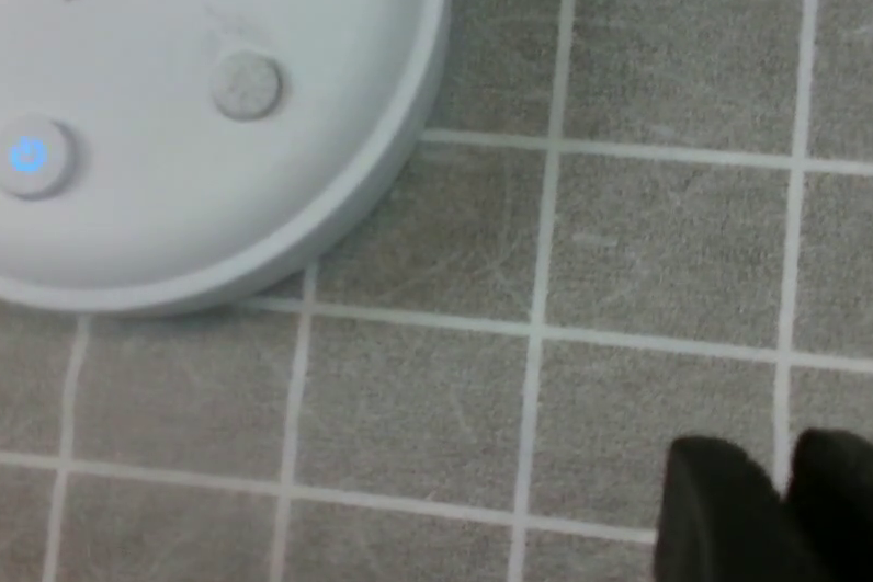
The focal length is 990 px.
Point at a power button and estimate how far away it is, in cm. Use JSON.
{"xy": [32, 159], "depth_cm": 18.3}
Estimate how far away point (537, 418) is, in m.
0.201
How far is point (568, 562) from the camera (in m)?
0.198
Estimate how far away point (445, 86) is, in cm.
21.1
